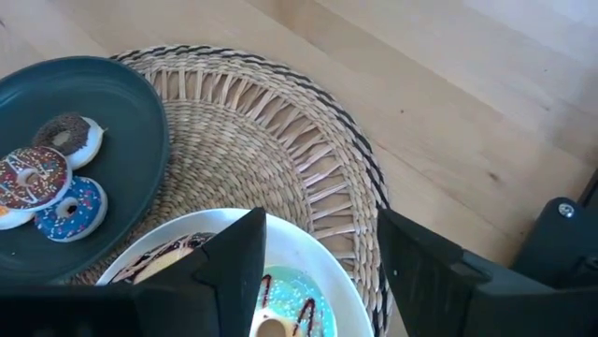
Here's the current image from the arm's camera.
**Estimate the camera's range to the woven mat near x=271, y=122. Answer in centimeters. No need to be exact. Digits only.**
27

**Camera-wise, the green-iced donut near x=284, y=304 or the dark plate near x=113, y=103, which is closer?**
green-iced donut

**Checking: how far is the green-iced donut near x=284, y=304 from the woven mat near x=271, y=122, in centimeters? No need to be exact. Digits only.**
15

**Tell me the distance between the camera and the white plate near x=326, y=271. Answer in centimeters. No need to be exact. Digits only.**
20

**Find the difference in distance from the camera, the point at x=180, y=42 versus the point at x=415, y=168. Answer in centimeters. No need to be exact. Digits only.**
6

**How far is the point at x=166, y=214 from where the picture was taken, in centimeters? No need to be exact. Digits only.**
24

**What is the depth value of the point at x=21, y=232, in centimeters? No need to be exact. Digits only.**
24

